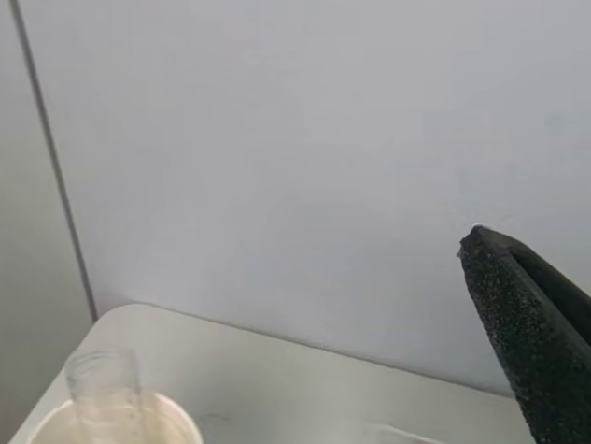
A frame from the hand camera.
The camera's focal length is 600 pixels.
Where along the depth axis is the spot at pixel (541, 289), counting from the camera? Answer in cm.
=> 11.1
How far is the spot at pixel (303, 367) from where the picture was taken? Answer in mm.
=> 411
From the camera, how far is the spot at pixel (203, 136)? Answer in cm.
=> 34.6
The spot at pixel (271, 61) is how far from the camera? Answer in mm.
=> 307
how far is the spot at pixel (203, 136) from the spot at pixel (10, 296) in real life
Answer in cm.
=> 29.4
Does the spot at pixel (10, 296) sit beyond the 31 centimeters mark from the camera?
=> yes
